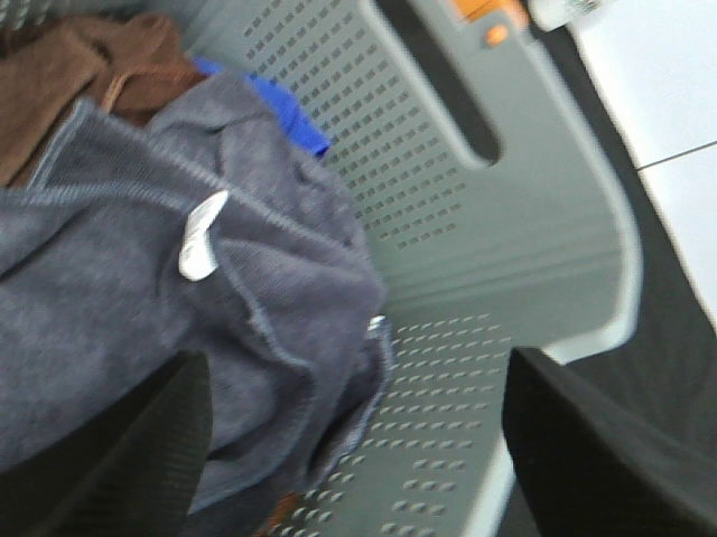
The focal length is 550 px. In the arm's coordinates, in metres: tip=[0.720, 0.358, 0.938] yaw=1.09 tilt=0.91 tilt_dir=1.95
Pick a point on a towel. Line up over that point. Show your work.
Towel: pixel (124, 336)
Going straight down, the gripper lands at: (127, 393)
Offset right in the picture ≈ -0.003 m
Offset up in the picture ≈ 0.022 m
Picture right, in the arm's axes = (cos(yaw), sin(yaw)) = (cos(1.09), sin(1.09)) = (0.462, 0.887)
Picture up, in the arm's axes = (-sin(yaw), cos(yaw)) = (-0.887, 0.462)
Move = offset right × picture right + offset up × picture up = -0.003 × (0.462, 0.887) + 0.022 × (-0.887, 0.462) = (-0.021, 0.008) m
Goal = tip + move = (0.720, 0.358) + (-0.021, 0.008) = (0.699, 0.366) m
Distance to move = √((-0.021)² + 0.008²) = 0.022 m
Lined up to begin with (within 0.02 m)? 0.022 ≥ 0.02, so no
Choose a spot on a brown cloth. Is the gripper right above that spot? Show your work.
Brown cloth: pixel (77, 73)
Going straight down, the gripper lands at: (127, 393)
Offset right in the picture ≈ -0.035 m
Offset up in the picture ≈ 0.130 m
Picture right, in the arm's axes = (cos(yaw), sin(yaw)) = (cos(1.09), sin(1.09)) = (0.462, 0.887)
Picture up, in the arm's axes = (-sin(yaw), cos(yaw)) = (-0.887, 0.462)
Move = offset right × picture right + offset up × picture up = -0.035 × (0.462, 0.887) + 0.130 × (-0.887, 0.462) = (-0.131, 0.029) m
Goal = tip + move = (0.720, 0.358) + (-0.131, 0.029) = (0.589, 0.387) m
Distance to move = √((-0.131)² + 0.029²) = 0.134 m
Lined up (within 0.02 m)? 0.134 ≥ 0.02, so no
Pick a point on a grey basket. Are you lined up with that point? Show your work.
Grey basket: pixel (471, 224)
Going straight down, the gripper lands at: (127, 393)
Offset right in the picture ≈ 0.177 m
Offset up in the picture ≈ 0.100 m
Picture right, in the arm's axes = (cos(yaw), sin(yaw)) = (cos(1.09), sin(1.09)) = (0.462, 0.887)
Picture up, in the arm's axes = (-sin(yaw), cos(yaw)) = (-0.887, 0.462)
Move = offset right × picture right + offset up × picture up = 0.177 × (0.462, 0.887) + 0.100 × (-0.887, 0.462) = (-0.007, 0.203) m
Goal = tip + move = (0.720, 0.358) + (-0.007, 0.203) = (0.713, 0.561) m
Distance to move = √((-0.007)² + 0.203²) = 0.203 m
Lined up (within 0.02 m)? 0.203 ≥ 0.02, so no
